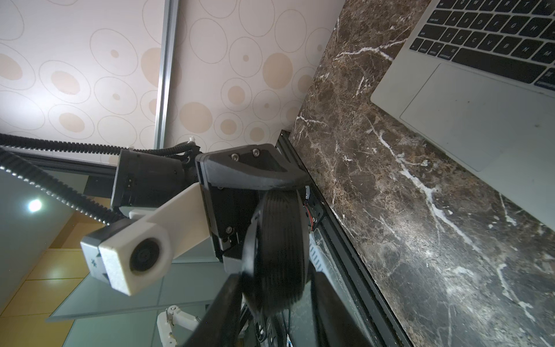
Question: Is the open silver-grey laptop at (466, 114) beyond where the jaws end up after a 10 centimetres advance along their pointing direction?
Answer: Yes.

Question: To point my fingers straight at the open silver-grey laptop at (466, 114), up or down in my image?
Answer: up

Question: Give the horizontal offset in the image from the fingertips to the open silver-grey laptop at (466, 114). In cm, please.
Answer: right by 23.9

Question: Shift needed to aim at the black wireless mouse at (279, 241), excluding any forward motion? In cm, please.
Answer: right by 0.1; up by 1.1

